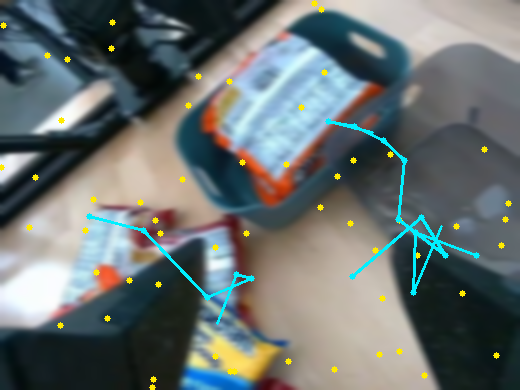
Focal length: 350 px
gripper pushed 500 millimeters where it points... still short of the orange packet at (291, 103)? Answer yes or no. No.
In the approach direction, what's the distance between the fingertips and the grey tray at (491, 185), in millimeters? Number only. 172
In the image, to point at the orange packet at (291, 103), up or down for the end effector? up
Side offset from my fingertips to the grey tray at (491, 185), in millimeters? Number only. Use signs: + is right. 173
